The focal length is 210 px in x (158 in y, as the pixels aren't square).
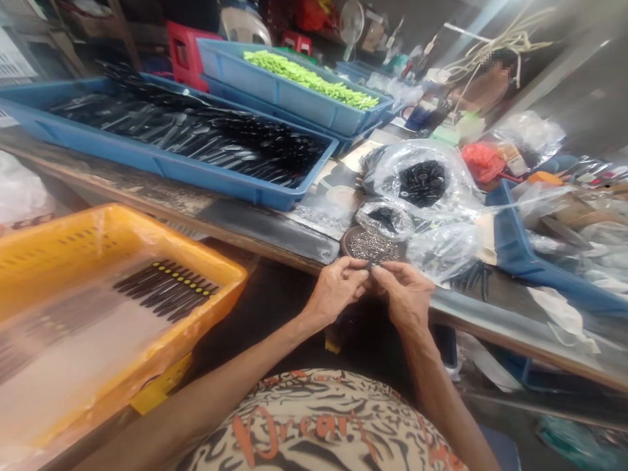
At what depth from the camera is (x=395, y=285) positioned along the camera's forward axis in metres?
0.258

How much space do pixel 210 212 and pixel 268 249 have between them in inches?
4.49

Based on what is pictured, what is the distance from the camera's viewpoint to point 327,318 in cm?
23.9

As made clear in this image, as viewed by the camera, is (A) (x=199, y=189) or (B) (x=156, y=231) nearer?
(A) (x=199, y=189)

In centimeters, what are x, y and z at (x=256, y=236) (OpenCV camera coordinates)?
(-8.2, 0.3, 32.0)

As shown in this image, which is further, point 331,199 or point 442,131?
point 442,131

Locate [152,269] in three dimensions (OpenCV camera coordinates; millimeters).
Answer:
(-431, 124, 623)

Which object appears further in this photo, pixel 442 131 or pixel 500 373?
pixel 500 373

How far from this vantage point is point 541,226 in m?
0.421

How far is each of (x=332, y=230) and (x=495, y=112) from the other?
618.7 cm

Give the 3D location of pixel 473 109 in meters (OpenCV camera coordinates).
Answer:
(1.240, -1.302, 1.510)

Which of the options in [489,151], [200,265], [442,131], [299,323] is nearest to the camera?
[299,323]

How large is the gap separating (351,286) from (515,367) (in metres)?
0.786

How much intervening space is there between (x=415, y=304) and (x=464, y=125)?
3.932ft

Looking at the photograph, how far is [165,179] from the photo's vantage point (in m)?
0.369

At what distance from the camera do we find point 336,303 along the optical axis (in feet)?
0.788

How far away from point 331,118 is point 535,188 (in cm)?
48.8

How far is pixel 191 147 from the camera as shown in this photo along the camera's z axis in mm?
344

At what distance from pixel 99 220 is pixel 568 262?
0.940 meters

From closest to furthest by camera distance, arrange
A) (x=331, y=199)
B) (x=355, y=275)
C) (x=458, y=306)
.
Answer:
1. (x=355, y=275)
2. (x=458, y=306)
3. (x=331, y=199)

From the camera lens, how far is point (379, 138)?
75.2 cm

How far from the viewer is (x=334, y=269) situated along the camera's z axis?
0.273m

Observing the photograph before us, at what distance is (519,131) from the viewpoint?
0.710 metres
